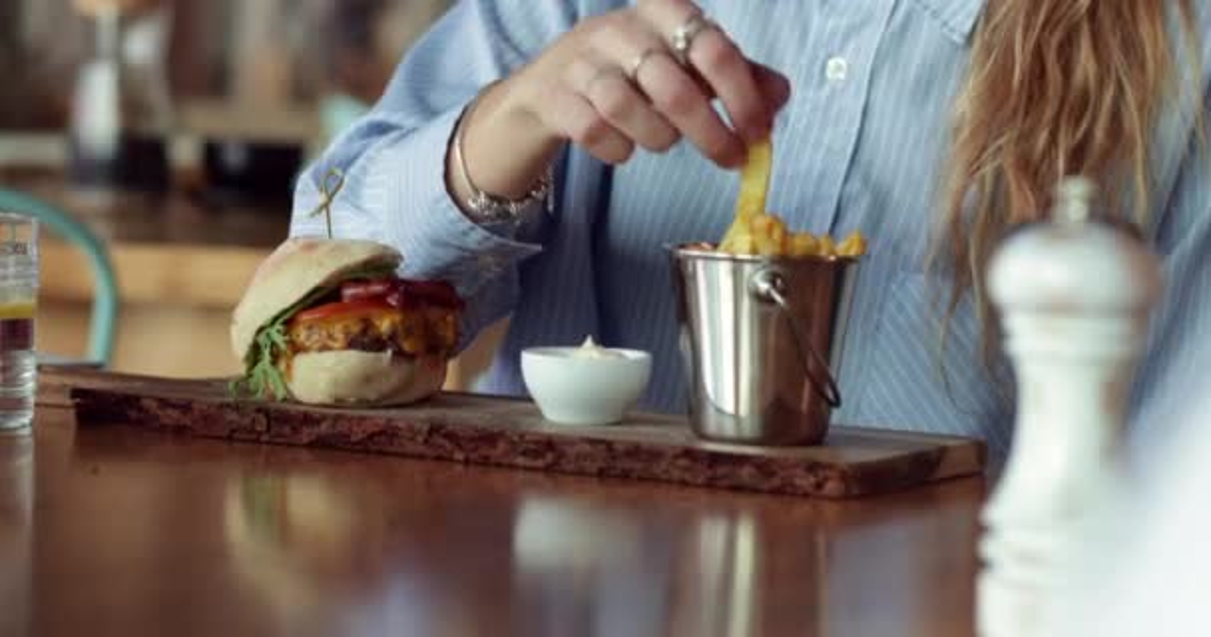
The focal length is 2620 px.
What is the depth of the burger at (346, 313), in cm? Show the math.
Edges: (230, 322), (460, 322)
True span ≈ 11.3 cm
Apparent span = 460 − 230 = 230 px
Distance = focal length × true span ÷ apparent span = 2620 × 11.3 ÷ 230 = 128.7 cm
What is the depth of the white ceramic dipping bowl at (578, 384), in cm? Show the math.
Edges: (521, 375), (650, 375)
True span ≈ 6.0 cm
Apparent span = 650 − 521 = 129 px
Distance = focal length × true span ÷ apparent span = 2620 × 6.0 ÷ 129 = 121.9 cm
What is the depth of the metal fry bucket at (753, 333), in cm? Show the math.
Edges: (764, 255), (764, 445)
True span ≈ 8.6 cm
Apparent span = 445 − 255 = 190 px
Distance = focal length × true span ÷ apparent span = 2620 × 8.6 ÷ 190 = 118.6 cm
